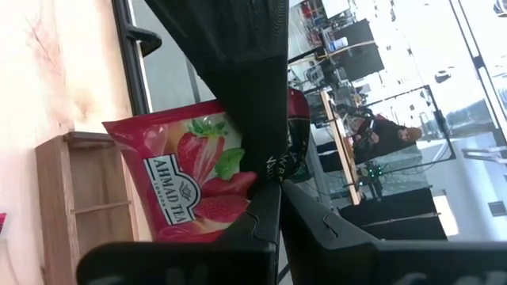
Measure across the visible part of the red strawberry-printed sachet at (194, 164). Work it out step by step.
Physical span ≈ 4.7 cm
Edges: (137, 190), (240, 145)
Span in the image = √((240 − 137)² + (190 − 145)²) = 112 px
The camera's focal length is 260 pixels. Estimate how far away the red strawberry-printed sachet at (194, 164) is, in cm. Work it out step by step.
Depth = focal length × physical span / span in the image = 260 × 4.7 / 112 = 10.9 cm
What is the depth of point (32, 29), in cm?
31.3
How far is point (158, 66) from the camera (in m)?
1.779
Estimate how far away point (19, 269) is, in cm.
24.3
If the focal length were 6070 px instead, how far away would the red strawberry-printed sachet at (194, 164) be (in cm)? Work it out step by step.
Depth = focal length × physical span / span in the image = 6070 × 4.7 / 112 = 254.7 cm
